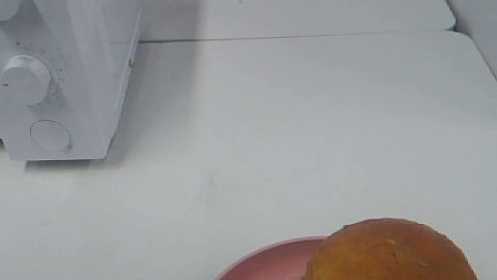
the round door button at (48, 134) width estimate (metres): 0.035
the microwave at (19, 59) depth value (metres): 0.444
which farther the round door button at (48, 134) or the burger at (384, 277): round door button
